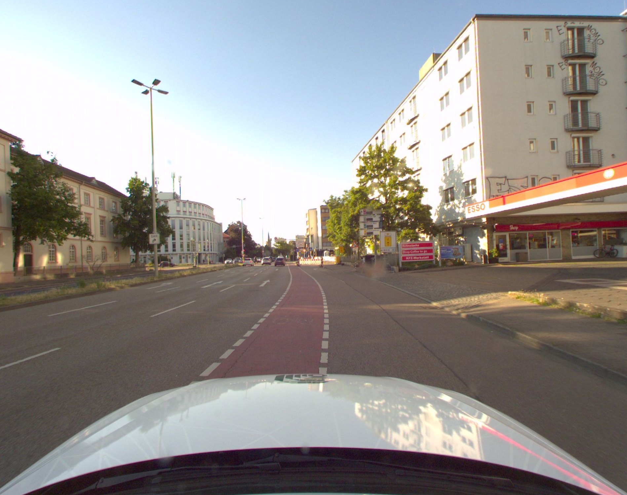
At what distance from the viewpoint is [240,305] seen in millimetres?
10081

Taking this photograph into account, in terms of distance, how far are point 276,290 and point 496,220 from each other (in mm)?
18597

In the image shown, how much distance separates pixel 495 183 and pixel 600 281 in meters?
14.1

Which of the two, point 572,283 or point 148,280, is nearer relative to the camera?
point 572,283

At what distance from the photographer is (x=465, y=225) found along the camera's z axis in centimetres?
2686

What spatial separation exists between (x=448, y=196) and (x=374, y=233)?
9.28 m

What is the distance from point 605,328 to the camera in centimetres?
586

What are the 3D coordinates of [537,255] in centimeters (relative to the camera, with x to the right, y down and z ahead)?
(1655, 59, 2483)

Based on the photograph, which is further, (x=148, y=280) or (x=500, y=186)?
(x=500, y=186)

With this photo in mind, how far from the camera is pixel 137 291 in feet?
49.8

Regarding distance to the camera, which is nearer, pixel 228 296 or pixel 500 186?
pixel 228 296

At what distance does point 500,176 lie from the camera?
24637mm

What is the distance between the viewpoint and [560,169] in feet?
83.2

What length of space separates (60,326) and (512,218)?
89.6 ft

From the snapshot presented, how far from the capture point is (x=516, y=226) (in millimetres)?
24363

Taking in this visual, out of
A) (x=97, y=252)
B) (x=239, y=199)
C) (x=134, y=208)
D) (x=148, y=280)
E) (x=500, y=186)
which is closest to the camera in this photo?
(x=148, y=280)

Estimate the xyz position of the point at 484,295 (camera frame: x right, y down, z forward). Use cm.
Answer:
(526, 148, 1022)

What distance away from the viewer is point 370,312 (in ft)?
28.2

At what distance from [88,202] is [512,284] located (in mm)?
51849

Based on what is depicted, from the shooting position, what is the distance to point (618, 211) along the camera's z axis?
25.8 m

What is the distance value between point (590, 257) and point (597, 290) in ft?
64.0

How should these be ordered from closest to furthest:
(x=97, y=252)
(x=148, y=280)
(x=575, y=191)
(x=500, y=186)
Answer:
(x=575, y=191), (x=148, y=280), (x=500, y=186), (x=97, y=252)

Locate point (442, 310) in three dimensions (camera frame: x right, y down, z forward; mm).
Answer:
(3466, 1709, 8913)
